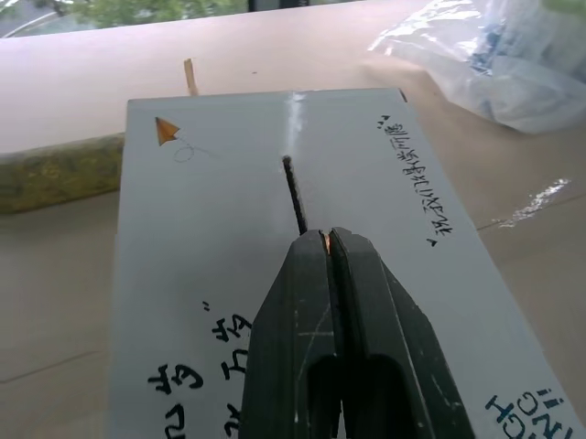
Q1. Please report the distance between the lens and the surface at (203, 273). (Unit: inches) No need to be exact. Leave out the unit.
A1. 4

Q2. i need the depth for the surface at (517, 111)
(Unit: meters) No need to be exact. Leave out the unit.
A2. 0.34

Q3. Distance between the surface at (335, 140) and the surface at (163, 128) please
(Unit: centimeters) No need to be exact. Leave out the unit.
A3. 7

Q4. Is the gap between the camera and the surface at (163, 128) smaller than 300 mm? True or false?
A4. True.

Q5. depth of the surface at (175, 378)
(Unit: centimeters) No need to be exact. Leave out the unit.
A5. 9

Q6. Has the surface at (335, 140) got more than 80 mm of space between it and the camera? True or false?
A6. True.

